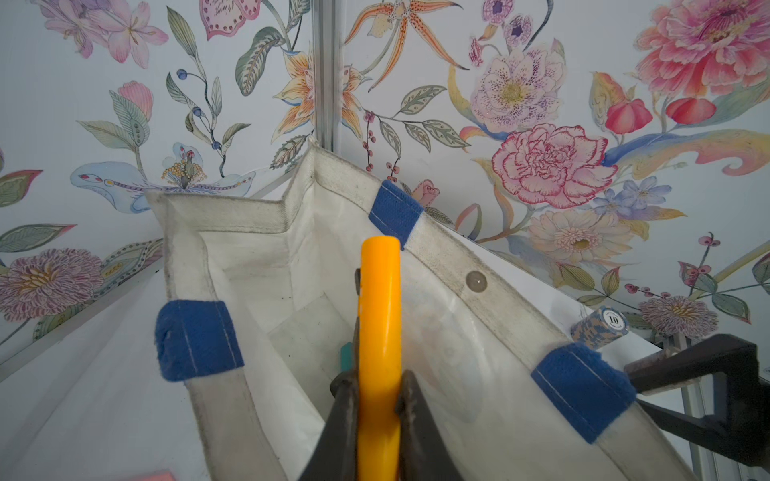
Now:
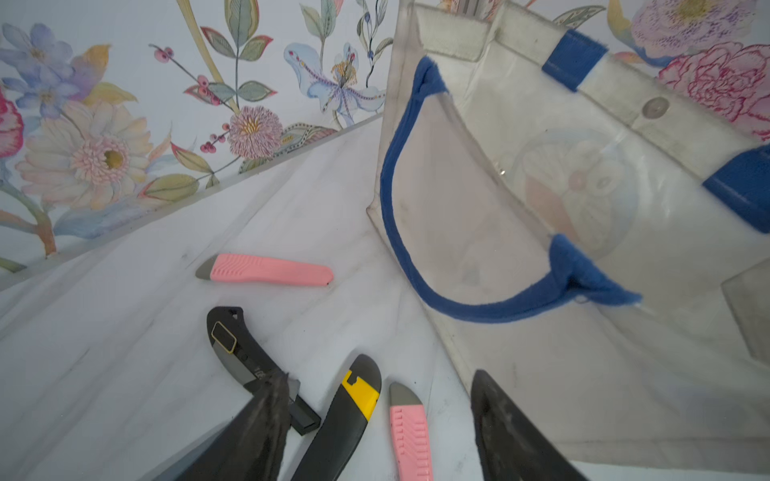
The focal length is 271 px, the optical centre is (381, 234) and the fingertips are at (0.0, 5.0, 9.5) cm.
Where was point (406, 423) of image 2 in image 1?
out of view
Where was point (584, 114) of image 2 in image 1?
[417, 275]
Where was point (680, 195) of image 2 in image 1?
[515, 380]
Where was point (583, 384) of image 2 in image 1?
out of view
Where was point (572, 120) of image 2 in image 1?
[408, 279]
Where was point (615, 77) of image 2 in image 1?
[435, 240]
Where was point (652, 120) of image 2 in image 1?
[476, 294]
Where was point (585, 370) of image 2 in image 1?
out of view
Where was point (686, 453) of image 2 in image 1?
out of view
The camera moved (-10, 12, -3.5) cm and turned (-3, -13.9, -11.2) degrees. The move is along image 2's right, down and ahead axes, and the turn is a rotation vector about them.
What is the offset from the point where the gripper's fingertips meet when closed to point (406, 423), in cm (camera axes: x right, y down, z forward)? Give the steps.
In image 1: out of view, so can't triangulate
Depth ≈ 25.5 cm
Right of the camera ≈ 2.3 cm
Down from the camera ≈ 16.7 cm
Offset = (right, down, depth) − fingertips = (2.3, 16.7, 25.5) − (0.0, 5.0, 9.5) = (2.3, 11.7, 16.0) cm
If I closed now, would that point be between the fingertips? no
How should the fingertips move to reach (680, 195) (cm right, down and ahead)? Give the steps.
In image 1: (515, 380)
Lens distortion: small
Corrected for the turn = (515, 380) rotated by (3, 13.9, 11.2) degrees = (567, 415)
Disparity in y = 415 − 195 = 220 px
Pixels from centre = 415 − 234 = 181 px
Depth = (focal length × move down − pixels from centre × move ahead) ÷ disparity = (271 × 12 − 181 × (-3.5)) ÷ 220 = (3252 − (-633.5)) ÷ 220 = 3885.5 ÷ 220 = 17.7 cm
Right of the camera ≈ 19.6 cm
Down from the camera ≈ -2.4 cm
Offset = (right, down, depth) − fingertips = (19.6, -2.4, 17.7) − (0.0, 5.0, 9.5) = (19.6, -7.4, 8.2) cm
If I closed now, would that point be between the fingertips? no
